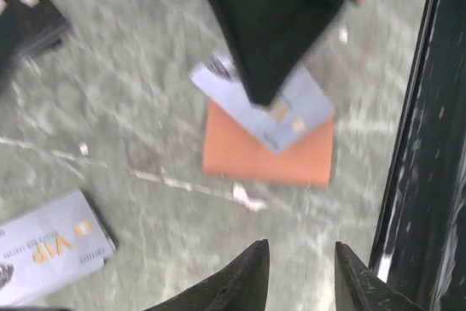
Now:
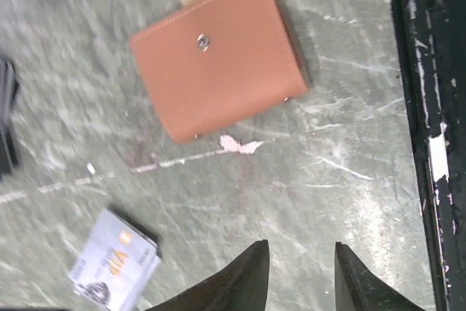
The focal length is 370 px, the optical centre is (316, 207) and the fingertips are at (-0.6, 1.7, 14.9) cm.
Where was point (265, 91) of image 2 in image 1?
[298, 173]
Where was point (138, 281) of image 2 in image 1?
[64, 279]
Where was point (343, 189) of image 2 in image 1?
[312, 268]
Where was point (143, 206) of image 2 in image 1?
[120, 207]
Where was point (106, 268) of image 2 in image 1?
[29, 251]
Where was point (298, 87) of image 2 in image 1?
[323, 183]
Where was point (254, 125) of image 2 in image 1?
[269, 190]
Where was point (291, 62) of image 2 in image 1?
[327, 166]
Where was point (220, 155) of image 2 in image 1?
[227, 199]
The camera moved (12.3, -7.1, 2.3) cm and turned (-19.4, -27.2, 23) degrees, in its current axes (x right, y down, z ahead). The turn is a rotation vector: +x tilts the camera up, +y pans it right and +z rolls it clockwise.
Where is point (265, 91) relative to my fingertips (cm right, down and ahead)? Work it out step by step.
In image 1: (298, 173)
Lens distortion: small
Corrected for the turn = (298, 173) rotated by (19.4, 27.2, -23) degrees = (444, 1)
Disparity in x = 444 - 265 = 179 px
Pixels from centre = 444 - 316 = 128 px
Depth = (focal length · move right - pixels from centre · move ahead) / disparity = (370 · 12.3 - 128 · 2.3) / 179 = (4551 - 294.4) / 179 = 4256.6 / 179 = 23.8 cm
Right of the camera = (x - centre x) · depth / focal length = (265 - 316) · 23.8 / 370 = -3.3 cm
Down from the camera = (y - centre y) · depth / focal length = (91 - 207) · 23.8 / 370 = -7.5 cm
Offset = (right, down, depth) - fingertips = (-3.3, -7.5, 23.8) - (-0.6, 1.7, 14.9) = (-2.7, -9.2, 8.9) cm
Between the fingers? no
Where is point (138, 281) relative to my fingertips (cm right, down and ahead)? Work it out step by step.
In image 1: (64, 279)
Lens distortion: small
Corrected for the turn = (64, 279) rotated by (19.4, 27.2, -23) degrees = (287, 196)
Disparity in x = 287 - 138 = 149 px
Pixels from centre = 287 - 316 = -29 px
Depth = (focal length · move right - pixels from centre · move ahead) / disparity = (370 · 12.3 - (-29) · 2.3) / 149 = (4551 - (-66.7)) / 149 = 4617.7 / 149 = 31.0 cm
Right of the camera = (x - centre x) · depth / focal length = (138 - 316) · 31.0 / 370 = -14.9 cm
Down from the camera = (y - centre y) · depth / focal length = (281 - 207) · 31.0 / 370 = 6.2 cm
Offset = (right, down, depth) - fingertips = (-14.9, 6.2, 31.0) - (-0.6, 1.7, 14.9) = (-14.3, 4.5, 16.1) cm
Between the fingers? no
